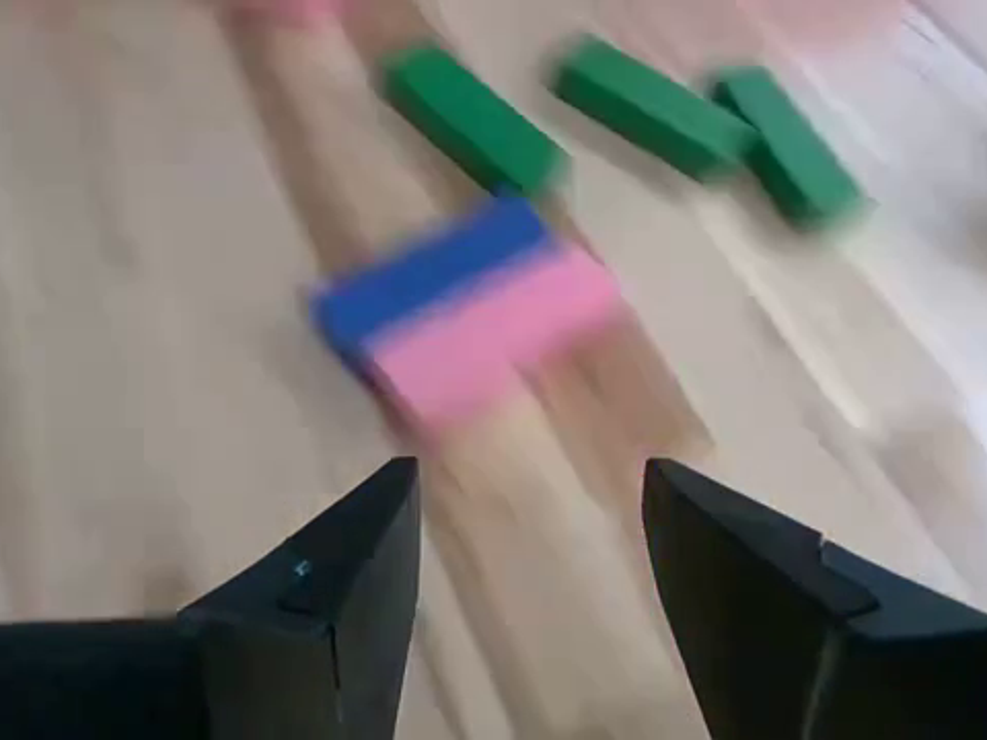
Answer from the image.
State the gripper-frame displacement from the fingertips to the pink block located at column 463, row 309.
Left: 0.7 inches / up: 0.2 inches / forward: 3.5 inches.

